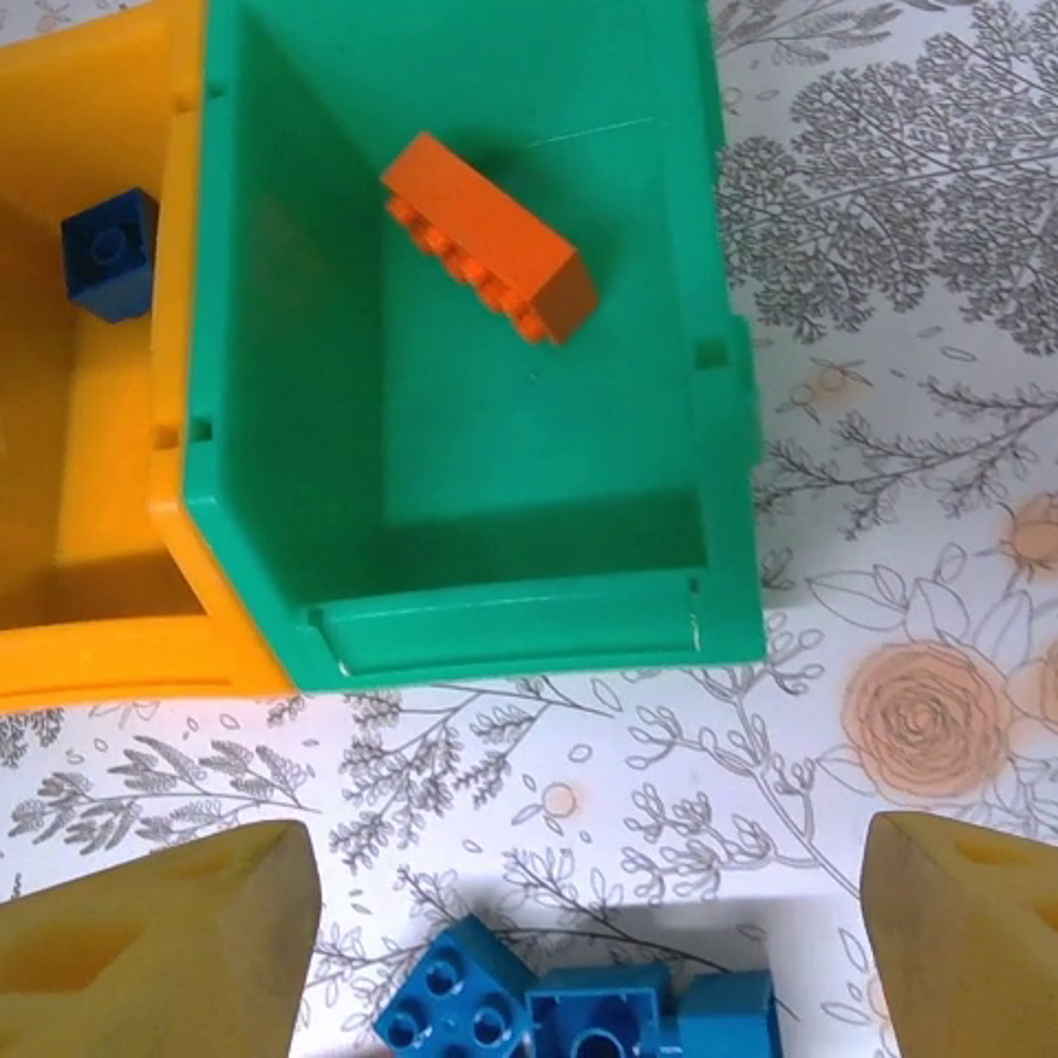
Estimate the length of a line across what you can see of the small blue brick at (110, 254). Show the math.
Actual span ~ 4.0 cm
Edges: (110, 199), (110, 322)
Span in the image = 322 - 199 = 123 px
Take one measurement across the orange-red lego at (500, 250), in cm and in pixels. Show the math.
Actual span ~ 7.0 cm
Edges: (395, 160), (583, 321)
Span in the image = sqrt((583 - 395)**2 + (321 - 160)**2) = 248 px
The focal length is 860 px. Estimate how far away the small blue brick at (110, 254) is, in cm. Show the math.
Depth = focal length * actual span / span in the image = 860 * 4.0 / 123 = 28.0 cm
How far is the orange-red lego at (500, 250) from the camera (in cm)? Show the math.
Depth = focal length * actual span / span in the image = 860 * 7.0 / 248 = 24.3 cm
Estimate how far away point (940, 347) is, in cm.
23.1
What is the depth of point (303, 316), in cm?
22.5
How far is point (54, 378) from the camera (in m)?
0.29
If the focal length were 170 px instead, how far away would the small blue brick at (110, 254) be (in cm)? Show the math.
Depth = focal length * actual span / span in the image = 170 * 4.0 / 123 = 5.5 cm
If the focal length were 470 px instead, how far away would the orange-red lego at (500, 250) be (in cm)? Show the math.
Depth = focal length * actual span / span in the image = 470 * 7.0 / 248 = 13.3 cm
